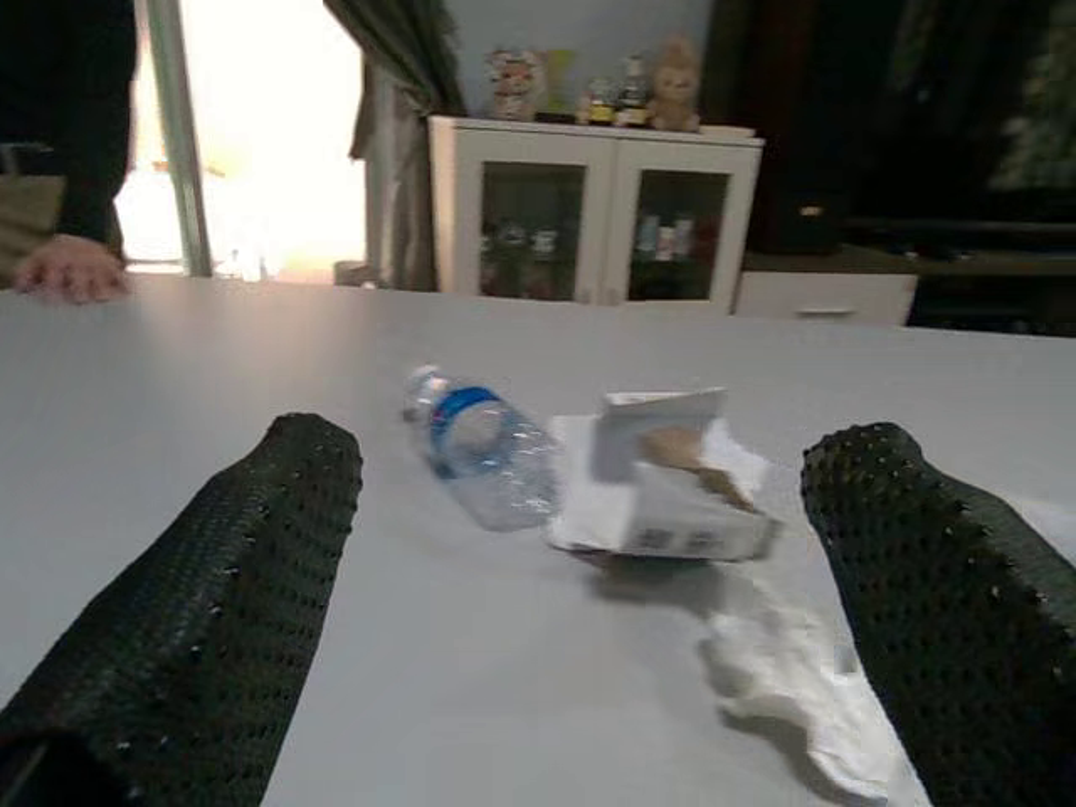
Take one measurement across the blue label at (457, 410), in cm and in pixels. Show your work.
Real span ≈ 4.2 cm
Opposite edges: (430, 435), (483, 388)
Span in the image = √((483 − 430)² + (435 − 388)²) = 71 px
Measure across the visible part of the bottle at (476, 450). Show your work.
Real span ≈ 6.1 cm
Opposite edges: (445, 482), (517, 410)
Span in the image = √((517 − 445)² + (482 − 410)²) = 102 px
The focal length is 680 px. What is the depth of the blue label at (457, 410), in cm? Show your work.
Depth = focal length × real span ÷ span in the image = 680 × 4.2 ÷ 71 = 40.2 cm
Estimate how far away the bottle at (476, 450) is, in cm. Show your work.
Depth = focal length × real span ÷ span in the image = 680 × 6.1 ÷ 102 = 40.7 cm
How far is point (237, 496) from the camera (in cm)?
7.1
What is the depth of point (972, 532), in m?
0.070
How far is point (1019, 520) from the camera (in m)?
0.072
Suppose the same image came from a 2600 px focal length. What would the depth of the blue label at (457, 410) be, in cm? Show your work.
Depth = focal length × real span ÷ span in the image = 2600 × 4.2 ÷ 71 = 153.8 cm
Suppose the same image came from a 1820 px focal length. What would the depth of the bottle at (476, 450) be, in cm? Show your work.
Depth = focal length × real span ÷ span in the image = 1820 × 6.1 ÷ 102 = 108.8 cm
